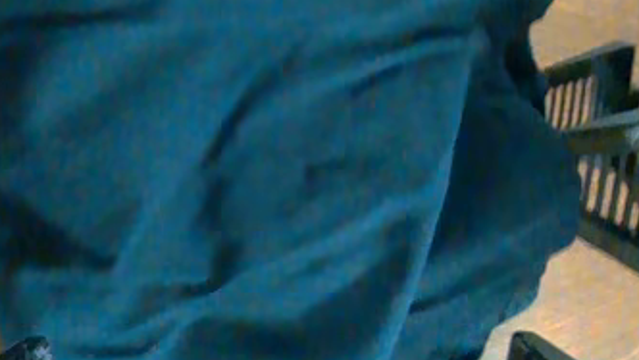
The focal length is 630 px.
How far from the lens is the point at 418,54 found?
239 millimetres

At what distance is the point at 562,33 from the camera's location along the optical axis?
42.8cm

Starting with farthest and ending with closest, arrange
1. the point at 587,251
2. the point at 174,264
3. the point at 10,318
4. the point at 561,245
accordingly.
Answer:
the point at 587,251 > the point at 561,245 > the point at 174,264 > the point at 10,318

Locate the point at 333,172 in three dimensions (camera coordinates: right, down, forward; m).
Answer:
(0.005, -0.003, 0.216)

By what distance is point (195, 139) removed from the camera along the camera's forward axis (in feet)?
0.623

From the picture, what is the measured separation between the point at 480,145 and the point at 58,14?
16.3 centimetres

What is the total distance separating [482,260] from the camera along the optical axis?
248mm

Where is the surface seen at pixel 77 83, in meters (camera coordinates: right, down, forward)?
(-0.066, -0.026, 0.166)

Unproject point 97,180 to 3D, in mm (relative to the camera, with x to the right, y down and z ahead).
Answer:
(-62, 0, 172)

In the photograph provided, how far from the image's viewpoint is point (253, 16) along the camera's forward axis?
0.655ft

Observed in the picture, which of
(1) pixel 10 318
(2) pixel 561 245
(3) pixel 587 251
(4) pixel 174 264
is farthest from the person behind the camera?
(3) pixel 587 251

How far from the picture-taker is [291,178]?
210mm

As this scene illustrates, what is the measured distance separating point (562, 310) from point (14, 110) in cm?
36.0

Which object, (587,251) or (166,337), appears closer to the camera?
(166,337)

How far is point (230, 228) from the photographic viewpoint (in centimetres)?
19.8

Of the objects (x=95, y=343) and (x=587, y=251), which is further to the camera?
(x=587, y=251)

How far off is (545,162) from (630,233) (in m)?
0.039

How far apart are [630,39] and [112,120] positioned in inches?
18.14

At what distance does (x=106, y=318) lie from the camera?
17.6cm

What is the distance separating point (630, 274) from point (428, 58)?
331mm

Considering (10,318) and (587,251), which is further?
(587,251)

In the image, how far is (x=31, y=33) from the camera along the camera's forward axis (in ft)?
0.527

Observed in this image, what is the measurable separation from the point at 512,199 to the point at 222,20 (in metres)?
0.130
